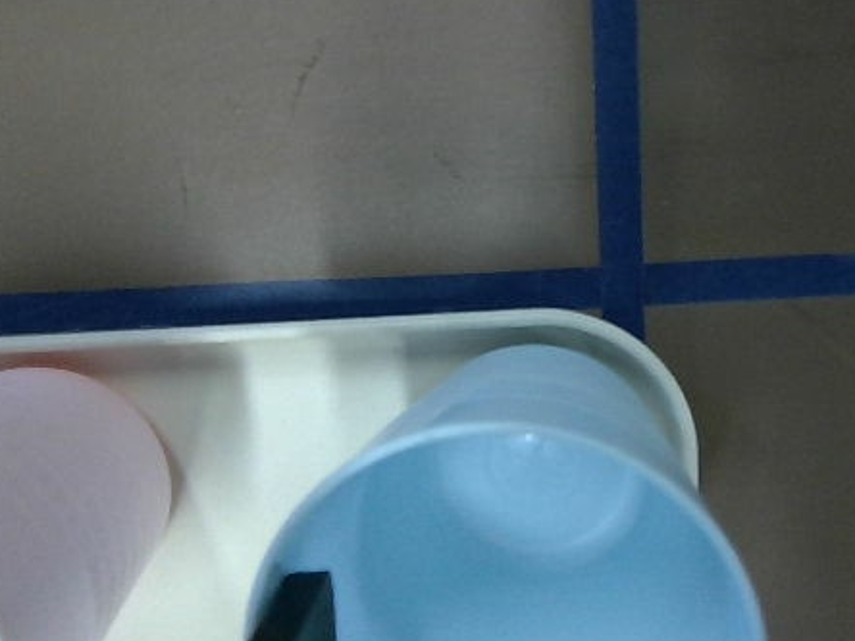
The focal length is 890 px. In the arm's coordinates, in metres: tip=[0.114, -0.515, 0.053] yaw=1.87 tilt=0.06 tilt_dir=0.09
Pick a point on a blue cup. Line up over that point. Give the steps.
Blue cup: pixel (534, 568)
Spot straight below the gripper: (601, 477)
Gap right in the picture ≈ -0.016 m
Gap up in the picture ≈ -0.021 m
Picture right, in the arm's axes = (cos(yaw), sin(yaw)) = (cos(1.87), sin(1.87)) = (-0.295, 0.956)
Picture up, in the arm's axes = (-sin(yaw), cos(yaw)) = (-0.956, -0.295)
Move = gap right · picture right + gap up · picture up = -0.016 · (-0.295, 0.956) + (-0.021) · (-0.956, -0.295) = (0.025, -0.009) m
New position = tip + move = (0.114, -0.515) + (0.025, -0.009) = (0.139, -0.524) m
Distance to move = √(0.025² + (-0.009)²) = 0.027 m
Lined up to begin with (within 0.02 m)? 0.027 ≥ 0.02, so no
